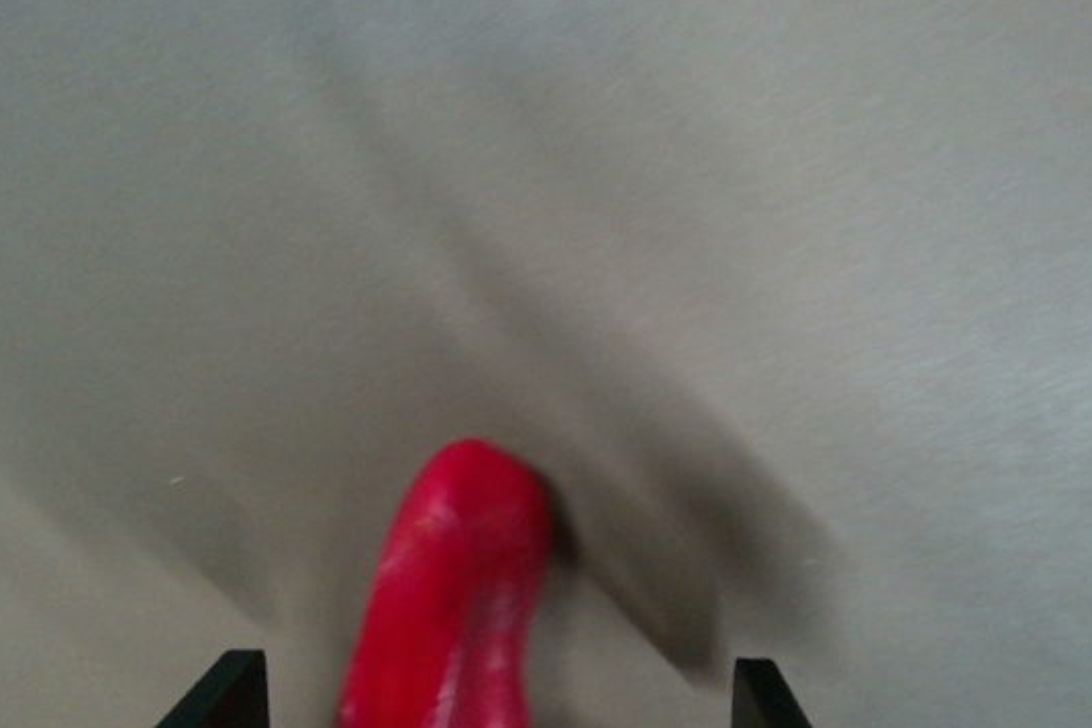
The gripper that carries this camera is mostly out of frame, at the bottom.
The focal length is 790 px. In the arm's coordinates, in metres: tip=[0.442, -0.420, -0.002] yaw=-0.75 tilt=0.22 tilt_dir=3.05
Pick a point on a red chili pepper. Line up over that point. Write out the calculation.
Red chili pepper: pixel (439, 690)
Spot straight below the gripper: (501, 703)
Error right in the image ≈ -0.003 m
Error up in the image ≈ 0.021 m
Image right, in the arm's axes = (cos(yaw), sin(yaw)) = (cos(-0.75), sin(-0.75)) = (0.732, -0.682)
Image up, in the arm's axes = (-sin(yaw), cos(yaw)) = (0.682, 0.732)
Move = error right * image right + error up * image up = -0.003 * (0.732, -0.682) + 0.021 * (0.682, 0.732) = (0.012, 0.017) m
Target = tip + move = (0.442, -0.420) + (0.012, 0.017) = (0.454, -0.403) m
Length of the move = sqrt(0.012^2 + 0.017^2) = 0.021 m
Lined up before moving (within 0.02 m)? 0.021 >= 0.02, so no
